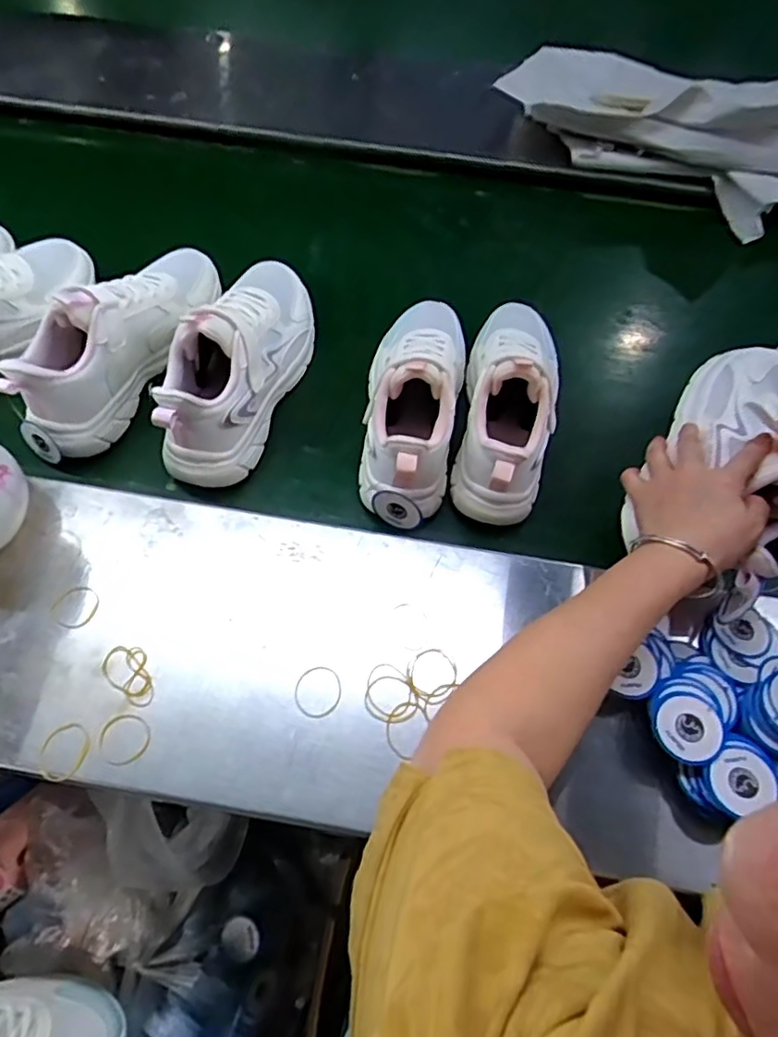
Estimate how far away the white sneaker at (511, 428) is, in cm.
58.7
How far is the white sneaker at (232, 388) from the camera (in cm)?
61.2
